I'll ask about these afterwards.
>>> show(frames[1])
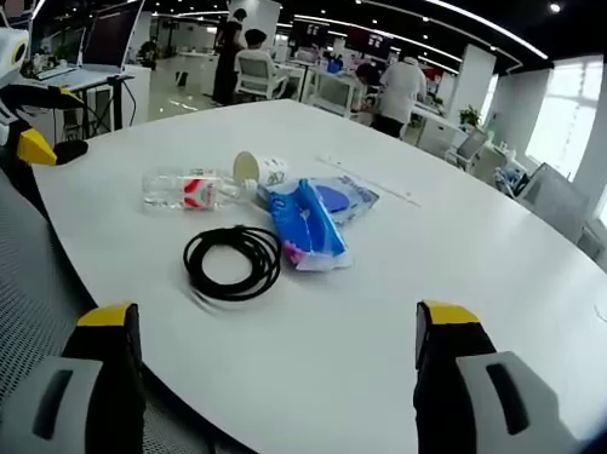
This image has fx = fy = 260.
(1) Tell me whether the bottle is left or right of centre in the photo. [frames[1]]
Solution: left
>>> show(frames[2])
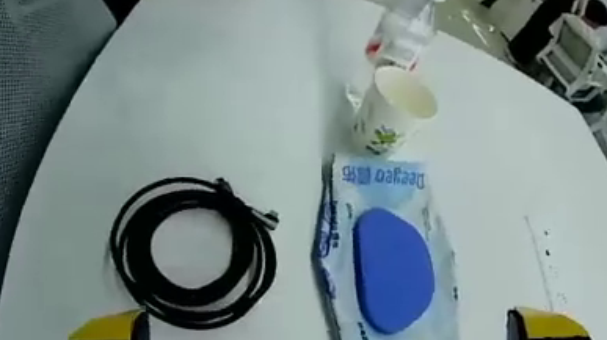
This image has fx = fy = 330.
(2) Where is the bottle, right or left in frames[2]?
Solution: right
